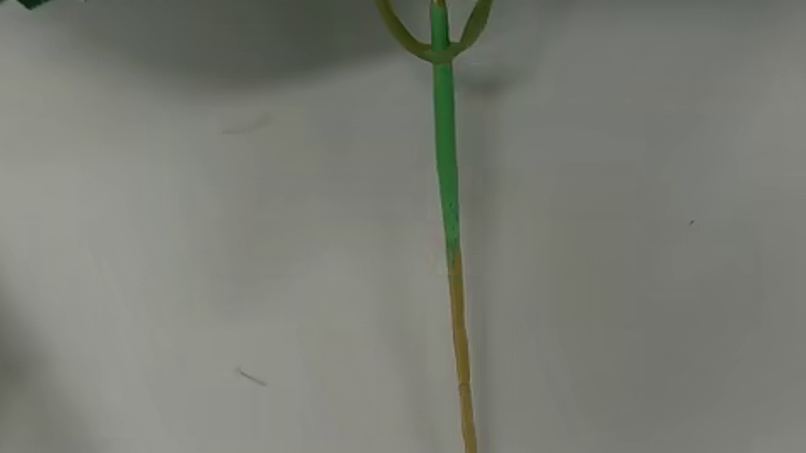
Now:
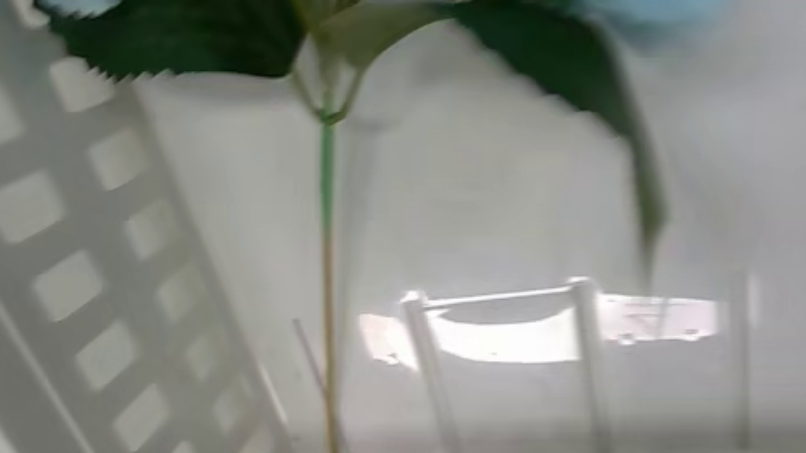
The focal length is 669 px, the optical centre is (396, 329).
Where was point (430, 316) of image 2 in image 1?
out of view
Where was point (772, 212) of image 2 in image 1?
out of view
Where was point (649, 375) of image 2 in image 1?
out of view
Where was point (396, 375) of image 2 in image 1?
out of view
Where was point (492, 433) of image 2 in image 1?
out of view
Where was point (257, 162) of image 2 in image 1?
out of view
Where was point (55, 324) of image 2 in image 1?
out of view
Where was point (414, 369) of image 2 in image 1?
out of view
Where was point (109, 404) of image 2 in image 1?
out of view
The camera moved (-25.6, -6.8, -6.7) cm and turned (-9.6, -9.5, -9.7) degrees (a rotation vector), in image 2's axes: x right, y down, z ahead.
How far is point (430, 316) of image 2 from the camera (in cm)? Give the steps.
Match in image 1: out of view, so can't triangulate
Depth by eye ≈ 24.4 cm
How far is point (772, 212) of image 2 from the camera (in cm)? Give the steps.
Match in image 1: out of view, so can't triangulate
Depth by eye ≈ 19.1 cm
